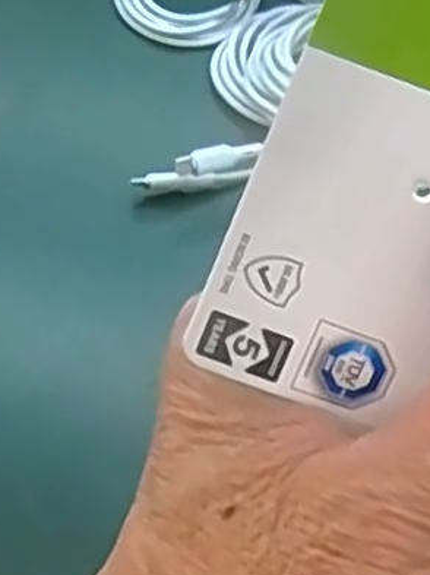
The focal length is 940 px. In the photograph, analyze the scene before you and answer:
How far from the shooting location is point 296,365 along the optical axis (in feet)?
0.644

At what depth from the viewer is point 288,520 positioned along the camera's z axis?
0.184 metres

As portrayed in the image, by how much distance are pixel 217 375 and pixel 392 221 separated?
0.047 m

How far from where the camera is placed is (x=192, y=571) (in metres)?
0.187

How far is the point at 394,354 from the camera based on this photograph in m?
0.196

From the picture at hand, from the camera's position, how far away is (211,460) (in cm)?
19.1

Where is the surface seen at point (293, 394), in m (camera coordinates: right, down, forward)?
(0.015, 0.021, 0.198)

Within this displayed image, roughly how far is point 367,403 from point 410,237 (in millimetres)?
36

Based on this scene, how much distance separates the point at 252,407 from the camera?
19.5 centimetres

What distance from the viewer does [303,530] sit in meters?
0.181

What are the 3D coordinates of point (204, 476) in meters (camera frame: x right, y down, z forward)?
(-0.003, 0.036, 0.190)

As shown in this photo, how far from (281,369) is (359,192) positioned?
0.040 metres

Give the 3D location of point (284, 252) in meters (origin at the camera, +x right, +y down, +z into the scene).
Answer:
(0.013, -0.007, 0.188)

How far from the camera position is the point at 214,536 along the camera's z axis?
18.7 cm

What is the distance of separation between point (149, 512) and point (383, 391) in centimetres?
5.3

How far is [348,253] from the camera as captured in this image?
0.188m
